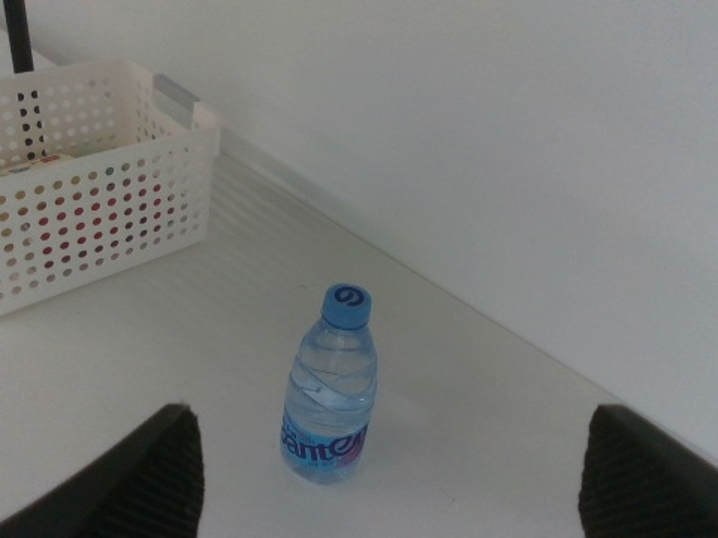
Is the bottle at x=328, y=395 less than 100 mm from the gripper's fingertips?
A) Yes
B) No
B) No

